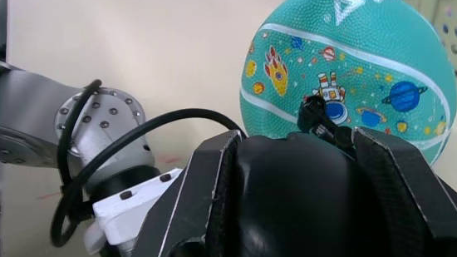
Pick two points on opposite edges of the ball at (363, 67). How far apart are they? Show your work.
Real size ≈ 15.0 cm
Endpoints: (249, 49), (455, 82)
Size in pixels = √((455 - 249)² + (82 - 49)²) = 209 px
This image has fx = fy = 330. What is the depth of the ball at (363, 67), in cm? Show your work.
Depth = focal length · real size / size in pixels = 330 · 15.0 / 209 = 23.7 cm
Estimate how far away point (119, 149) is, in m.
0.191
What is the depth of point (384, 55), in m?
0.205
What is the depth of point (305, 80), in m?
0.235
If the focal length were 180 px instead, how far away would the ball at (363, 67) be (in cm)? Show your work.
Depth = focal length · real size / size in pixels = 180 · 15.0 / 209 = 12.9 cm
